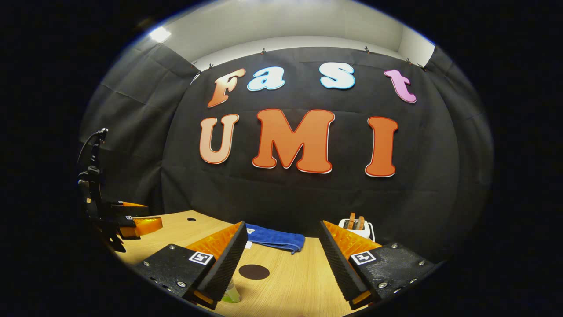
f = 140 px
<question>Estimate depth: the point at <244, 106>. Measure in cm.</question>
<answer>~71 centimetres</answer>
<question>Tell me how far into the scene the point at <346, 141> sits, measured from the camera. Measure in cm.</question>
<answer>~56 centimetres</answer>
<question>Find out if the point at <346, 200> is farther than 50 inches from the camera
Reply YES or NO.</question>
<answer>NO</answer>
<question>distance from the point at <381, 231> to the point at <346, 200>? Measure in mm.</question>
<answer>~278 millimetres</answer>
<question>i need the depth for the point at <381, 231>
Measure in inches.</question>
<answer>~19 inches</answer>
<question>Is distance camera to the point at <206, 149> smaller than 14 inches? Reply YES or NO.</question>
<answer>NO</answer>
